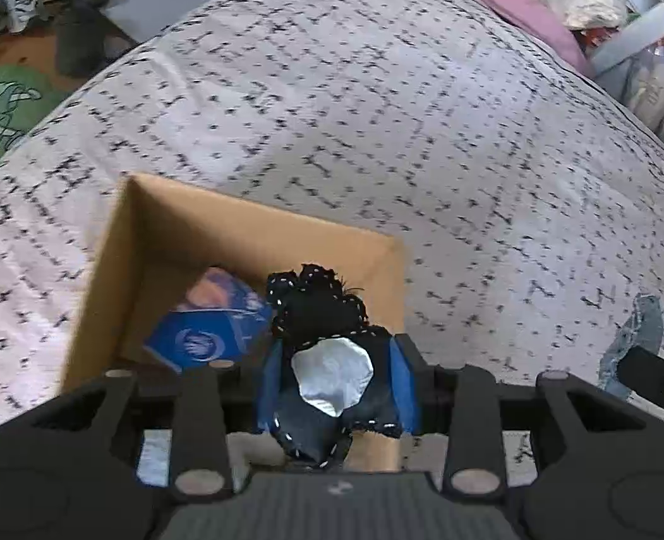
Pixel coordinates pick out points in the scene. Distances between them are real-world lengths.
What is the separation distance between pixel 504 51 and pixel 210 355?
554 mm

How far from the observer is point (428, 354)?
336mm

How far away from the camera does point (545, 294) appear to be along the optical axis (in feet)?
1.273

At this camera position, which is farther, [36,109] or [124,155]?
[36,109]

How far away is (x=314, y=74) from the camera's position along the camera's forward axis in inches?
16.98

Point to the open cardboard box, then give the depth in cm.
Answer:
(242, 215), 24.6 cm

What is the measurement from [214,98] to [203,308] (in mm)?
199

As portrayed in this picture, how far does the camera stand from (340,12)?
0.487 meters

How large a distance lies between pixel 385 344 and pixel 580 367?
304mm

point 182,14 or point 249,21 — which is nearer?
point 249,21

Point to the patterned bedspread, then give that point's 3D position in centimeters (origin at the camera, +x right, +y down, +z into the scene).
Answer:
(407, 95), at (7.8, -18.0, 46.2)

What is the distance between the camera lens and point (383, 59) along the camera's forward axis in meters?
0.478

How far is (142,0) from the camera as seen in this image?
1064 mm

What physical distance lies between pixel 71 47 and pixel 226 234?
0.937 m

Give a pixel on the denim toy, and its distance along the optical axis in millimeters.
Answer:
(637,336), 183 millimeters

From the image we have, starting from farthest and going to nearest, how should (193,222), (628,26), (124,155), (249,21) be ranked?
1. (628,26)
2. (249,21)
3. (124,155)
4. (193,222)

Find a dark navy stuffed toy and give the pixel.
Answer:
[321, 310]

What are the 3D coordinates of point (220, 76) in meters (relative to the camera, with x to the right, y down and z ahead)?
(-0.101, -0.170, 0.386)

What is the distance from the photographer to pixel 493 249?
0.396 meters

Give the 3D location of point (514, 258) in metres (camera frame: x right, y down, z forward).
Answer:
(0.161, -0.008, 0.396)

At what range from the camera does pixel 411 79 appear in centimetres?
47.7
